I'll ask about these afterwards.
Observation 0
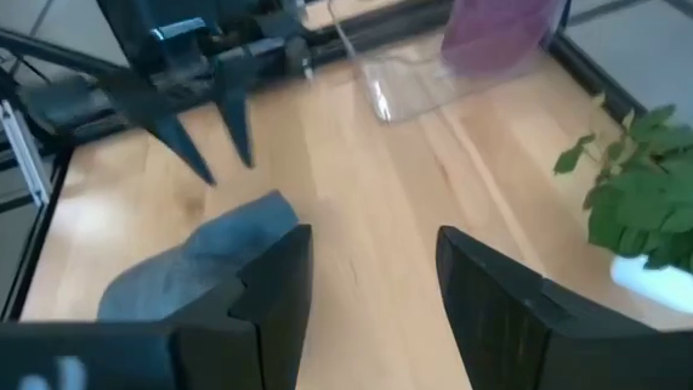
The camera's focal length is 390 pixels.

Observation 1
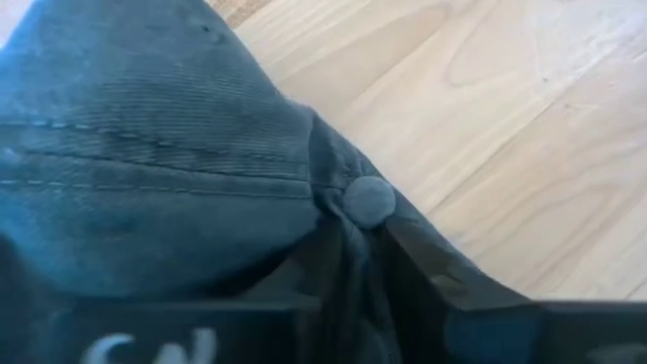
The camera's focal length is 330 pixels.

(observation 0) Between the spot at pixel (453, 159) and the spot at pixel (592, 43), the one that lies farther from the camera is the spot at pixel (592, 43).
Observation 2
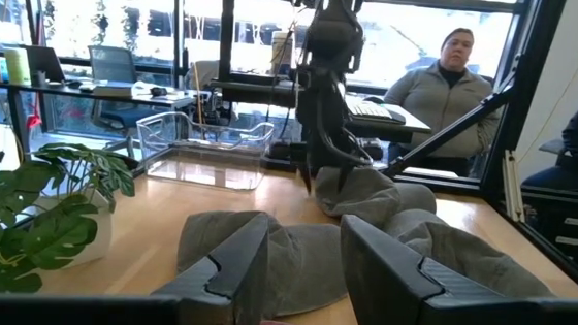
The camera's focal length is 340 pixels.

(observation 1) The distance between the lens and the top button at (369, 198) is 9.1 cm.
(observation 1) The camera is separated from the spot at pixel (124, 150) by 7.3 cm.
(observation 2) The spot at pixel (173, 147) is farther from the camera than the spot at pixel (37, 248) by 33.2 cm.
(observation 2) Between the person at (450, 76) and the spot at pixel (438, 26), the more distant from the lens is the spot at pixel (438, 26).
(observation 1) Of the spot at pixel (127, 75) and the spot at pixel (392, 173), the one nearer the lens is the spot at pixel (127, 75).
